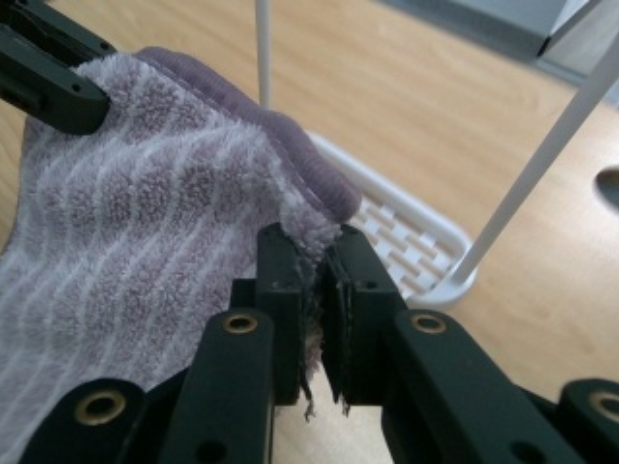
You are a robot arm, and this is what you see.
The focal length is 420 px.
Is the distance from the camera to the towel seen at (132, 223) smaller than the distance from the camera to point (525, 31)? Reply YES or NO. YES
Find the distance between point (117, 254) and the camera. 14.0 cm
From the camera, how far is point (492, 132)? 34.4 cm
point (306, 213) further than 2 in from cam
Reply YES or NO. YES
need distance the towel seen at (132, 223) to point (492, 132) 30.0 cm
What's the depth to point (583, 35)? 160.2 cm
